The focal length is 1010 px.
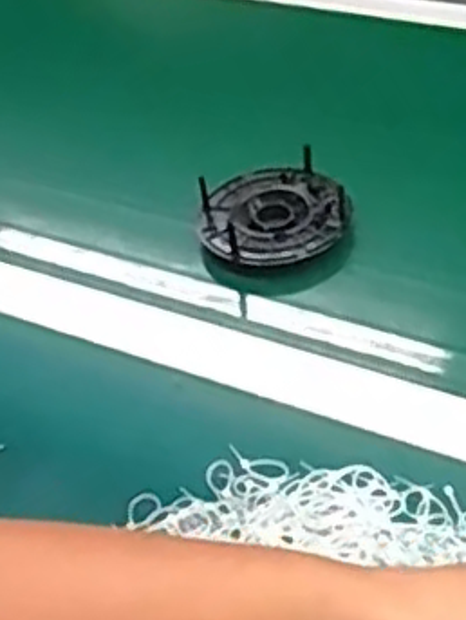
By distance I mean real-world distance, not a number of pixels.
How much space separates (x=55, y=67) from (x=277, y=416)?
1.863 ft

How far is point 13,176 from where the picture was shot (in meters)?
0.976

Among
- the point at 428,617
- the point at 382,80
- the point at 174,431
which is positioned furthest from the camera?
the point at 382,80

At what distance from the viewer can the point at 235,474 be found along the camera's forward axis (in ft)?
1.739

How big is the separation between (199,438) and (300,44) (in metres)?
0.538

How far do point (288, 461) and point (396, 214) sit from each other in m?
0.485

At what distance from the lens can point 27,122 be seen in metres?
0.985

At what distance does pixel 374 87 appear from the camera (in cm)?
95.0

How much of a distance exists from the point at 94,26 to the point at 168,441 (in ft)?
1.932

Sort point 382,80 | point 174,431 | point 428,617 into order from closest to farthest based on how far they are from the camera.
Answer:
point 428,617, point 174,431, point 382,80

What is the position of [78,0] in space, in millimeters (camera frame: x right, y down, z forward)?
(-154, -309, 1013)

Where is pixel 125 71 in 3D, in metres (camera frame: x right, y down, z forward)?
(-0.105, -0.235, 0.995)

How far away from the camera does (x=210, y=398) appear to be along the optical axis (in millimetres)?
570

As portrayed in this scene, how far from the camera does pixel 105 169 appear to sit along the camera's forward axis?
995mm

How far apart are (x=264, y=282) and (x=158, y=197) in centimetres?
35.4

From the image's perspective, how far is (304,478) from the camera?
515 millimetres

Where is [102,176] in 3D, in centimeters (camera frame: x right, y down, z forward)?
(-12.8, -13.1, 99.4)

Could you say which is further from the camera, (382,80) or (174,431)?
(382,80)

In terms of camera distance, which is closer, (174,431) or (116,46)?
(174,431)

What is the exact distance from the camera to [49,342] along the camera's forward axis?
2.043 ft

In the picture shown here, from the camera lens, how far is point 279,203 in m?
0.680

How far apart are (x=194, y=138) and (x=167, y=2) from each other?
140mm
